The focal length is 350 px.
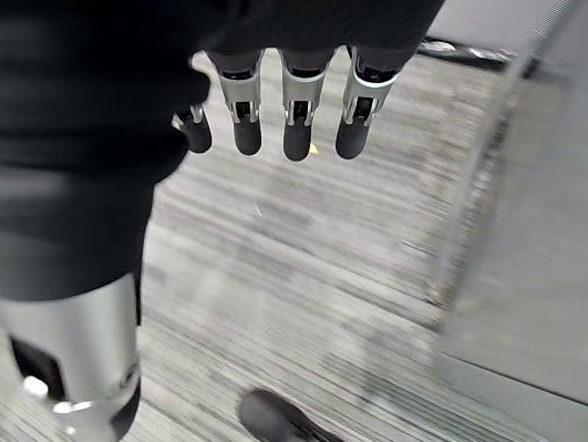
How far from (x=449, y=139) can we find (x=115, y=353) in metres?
0.65

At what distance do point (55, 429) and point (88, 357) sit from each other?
71.0 centimetres

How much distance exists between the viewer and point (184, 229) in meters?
0.65

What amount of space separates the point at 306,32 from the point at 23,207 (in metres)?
0.07

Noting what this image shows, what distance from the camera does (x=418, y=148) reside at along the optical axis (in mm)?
628

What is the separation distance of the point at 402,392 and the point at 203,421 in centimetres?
31.4

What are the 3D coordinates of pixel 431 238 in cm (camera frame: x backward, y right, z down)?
(-58.0, 22.0, 2.9)

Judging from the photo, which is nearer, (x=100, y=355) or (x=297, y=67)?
(x=100, y=355)

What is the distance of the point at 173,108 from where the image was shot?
60 mm

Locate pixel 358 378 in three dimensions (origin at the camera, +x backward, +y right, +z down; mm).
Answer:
(-534, 97, 240)

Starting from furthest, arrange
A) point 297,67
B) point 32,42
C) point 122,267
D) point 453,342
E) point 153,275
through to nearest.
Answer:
point 153,275
point 453,342
point 297,67
point 122,267
point 32,42

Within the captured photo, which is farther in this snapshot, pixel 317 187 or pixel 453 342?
pixel 317 187

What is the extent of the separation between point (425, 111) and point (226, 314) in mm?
500

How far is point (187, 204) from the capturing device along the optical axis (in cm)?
66.2

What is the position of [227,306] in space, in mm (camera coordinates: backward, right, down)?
(-593, -116, 148)

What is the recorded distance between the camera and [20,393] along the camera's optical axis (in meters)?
0.59

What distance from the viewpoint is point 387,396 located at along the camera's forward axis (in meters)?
0.52

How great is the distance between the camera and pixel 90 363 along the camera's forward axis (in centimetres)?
6.6

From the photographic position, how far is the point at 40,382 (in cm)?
6.7

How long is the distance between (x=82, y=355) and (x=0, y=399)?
0.79m

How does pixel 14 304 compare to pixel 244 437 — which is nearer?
pixel 14 304

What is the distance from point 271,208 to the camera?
0.64 m

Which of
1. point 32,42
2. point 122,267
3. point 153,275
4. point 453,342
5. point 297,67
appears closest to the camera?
point 32,42
